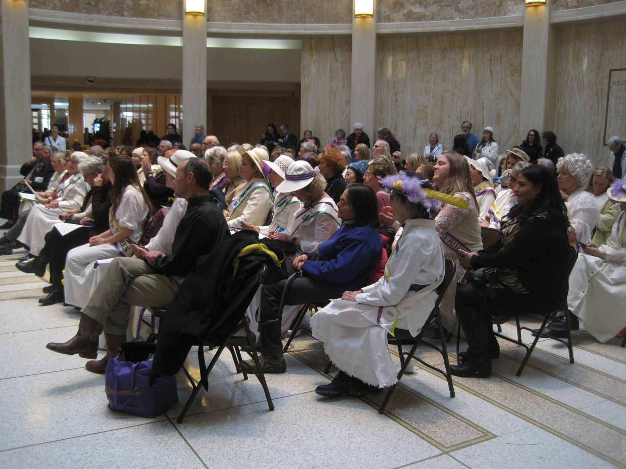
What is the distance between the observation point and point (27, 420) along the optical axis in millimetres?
3200

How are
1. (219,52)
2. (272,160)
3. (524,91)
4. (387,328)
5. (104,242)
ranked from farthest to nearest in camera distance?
(219,52) → (524,91) → (272,160) → (104,242) → (387,328)

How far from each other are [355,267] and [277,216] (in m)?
1.40

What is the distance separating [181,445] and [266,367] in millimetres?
1074

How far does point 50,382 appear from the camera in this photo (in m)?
3.72

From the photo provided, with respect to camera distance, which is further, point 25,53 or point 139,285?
point 25,53

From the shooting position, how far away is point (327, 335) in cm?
352

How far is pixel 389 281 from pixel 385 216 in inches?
56.1

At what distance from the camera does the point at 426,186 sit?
3.57 meters

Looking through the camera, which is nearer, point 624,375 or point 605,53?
point 624,375

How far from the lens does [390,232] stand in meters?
4.97

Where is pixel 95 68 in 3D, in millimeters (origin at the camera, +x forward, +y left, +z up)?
(16853, 6380, 4874)

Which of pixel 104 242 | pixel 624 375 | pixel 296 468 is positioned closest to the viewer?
pixel 296 468

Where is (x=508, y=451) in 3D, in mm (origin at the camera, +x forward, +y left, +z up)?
(2948, -1002, -1117)

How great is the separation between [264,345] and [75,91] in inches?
813

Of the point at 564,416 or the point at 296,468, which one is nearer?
the point at 296,468

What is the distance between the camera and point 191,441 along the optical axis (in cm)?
299

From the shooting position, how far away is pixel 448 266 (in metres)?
3.60

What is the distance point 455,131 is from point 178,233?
37.5 ft

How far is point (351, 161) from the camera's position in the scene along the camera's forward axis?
950 cm

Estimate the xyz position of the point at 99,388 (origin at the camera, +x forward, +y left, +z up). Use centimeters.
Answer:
(365, 136, -98)

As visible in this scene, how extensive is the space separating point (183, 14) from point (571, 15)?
8756 mm

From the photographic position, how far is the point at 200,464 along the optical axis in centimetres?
277
